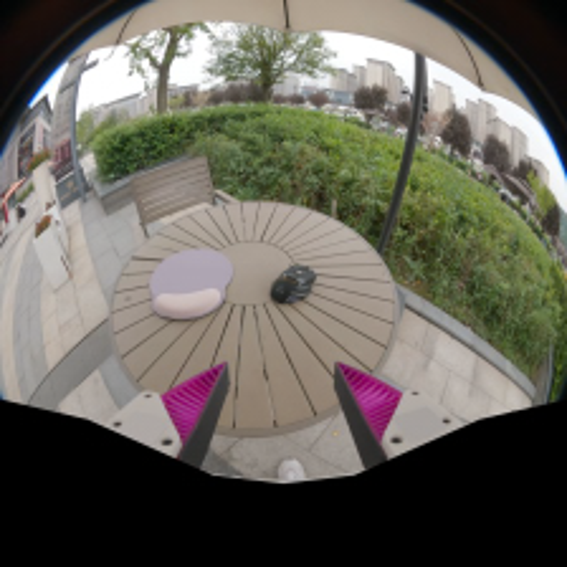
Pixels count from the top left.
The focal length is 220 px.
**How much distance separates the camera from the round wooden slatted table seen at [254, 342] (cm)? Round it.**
Approx. 44 cm

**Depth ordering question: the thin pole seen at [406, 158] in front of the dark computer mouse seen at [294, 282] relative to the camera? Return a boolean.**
False

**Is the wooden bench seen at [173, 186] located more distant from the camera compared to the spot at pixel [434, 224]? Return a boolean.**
False

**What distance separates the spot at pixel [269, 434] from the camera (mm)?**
Approx. 316 mm

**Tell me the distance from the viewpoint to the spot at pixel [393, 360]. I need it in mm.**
Approx. 1250 mm

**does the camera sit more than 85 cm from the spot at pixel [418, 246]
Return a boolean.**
True

